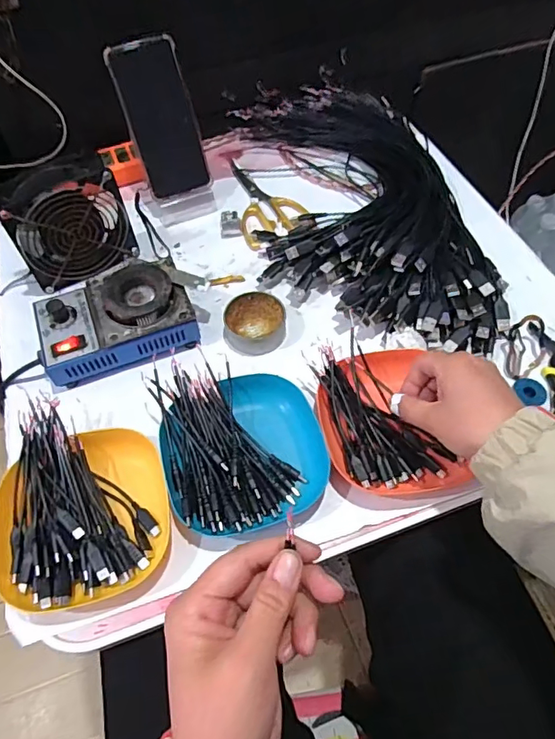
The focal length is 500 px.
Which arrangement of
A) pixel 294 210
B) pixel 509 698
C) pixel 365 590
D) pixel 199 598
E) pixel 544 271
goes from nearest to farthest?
pixel 199 598
pixel 509 698
pixel 365 590
pixel 544 271
pixel 294 210

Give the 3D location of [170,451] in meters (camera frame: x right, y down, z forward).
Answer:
(-0.092, 0.071, 0.432)

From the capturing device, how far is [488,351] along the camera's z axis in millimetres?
500

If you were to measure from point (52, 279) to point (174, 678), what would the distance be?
1.469 feet

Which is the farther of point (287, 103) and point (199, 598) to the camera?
point (287, 103)

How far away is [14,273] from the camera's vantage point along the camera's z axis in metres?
0.591

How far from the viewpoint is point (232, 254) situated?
1.960ft

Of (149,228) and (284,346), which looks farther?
(149,228)

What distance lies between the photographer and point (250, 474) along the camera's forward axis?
427 millimetres

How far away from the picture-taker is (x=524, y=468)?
312 millimetres

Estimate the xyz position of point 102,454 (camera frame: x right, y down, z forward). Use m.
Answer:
(-0.161, 0.078, 0.460)

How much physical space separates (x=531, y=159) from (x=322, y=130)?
1.514 ft

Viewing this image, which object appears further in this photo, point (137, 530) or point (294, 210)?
point (294, 210)

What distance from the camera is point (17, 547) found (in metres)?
0.399

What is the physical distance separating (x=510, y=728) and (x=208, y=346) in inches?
16.08

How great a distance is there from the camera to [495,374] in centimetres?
37.5

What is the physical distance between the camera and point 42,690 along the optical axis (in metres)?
0.817

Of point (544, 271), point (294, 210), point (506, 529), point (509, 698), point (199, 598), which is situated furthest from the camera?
point (294, 210)

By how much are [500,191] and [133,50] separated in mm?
714

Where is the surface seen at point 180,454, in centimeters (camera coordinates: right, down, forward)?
(-8.5, 7.4, 43.5)

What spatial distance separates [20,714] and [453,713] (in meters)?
0.729

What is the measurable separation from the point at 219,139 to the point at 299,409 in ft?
1.470

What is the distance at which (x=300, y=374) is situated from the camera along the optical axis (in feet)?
1.657
